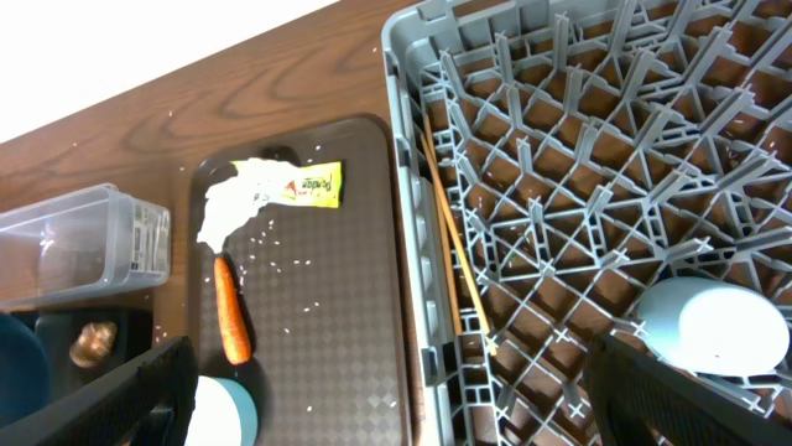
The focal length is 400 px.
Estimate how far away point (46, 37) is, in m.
0.55
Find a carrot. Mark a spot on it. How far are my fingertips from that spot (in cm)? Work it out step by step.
Where the fingertips would meet: pixel (391, 368), depth ≈ 9.5 cm
Carrot: pixel (229, 314), depth ≈ 49.3 cm
Forward = object depth − fingertip depth = 49.3 − 9.5 = 39.8 cm
Right of the fingertips ≈ -19.9 cm
Down from the fingertips ≈ 7.9 cm
Straight-line distance = √(forward² + right² + down²) = √(39.8² + (-19.9)² + 7.9²) = 45.2 cm
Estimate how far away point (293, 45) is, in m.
0.57
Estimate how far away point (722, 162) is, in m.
0.35
